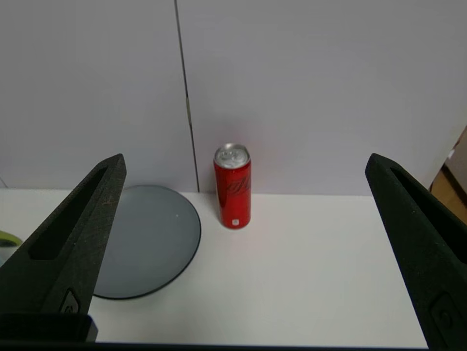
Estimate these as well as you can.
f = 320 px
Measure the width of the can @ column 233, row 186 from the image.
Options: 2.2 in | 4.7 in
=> 2.2 in
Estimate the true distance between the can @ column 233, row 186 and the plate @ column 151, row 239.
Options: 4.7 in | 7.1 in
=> 7.1 in
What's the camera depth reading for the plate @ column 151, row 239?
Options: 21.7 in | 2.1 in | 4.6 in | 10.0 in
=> 21.7 in
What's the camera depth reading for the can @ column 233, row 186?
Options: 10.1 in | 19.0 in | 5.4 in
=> 19.0 in
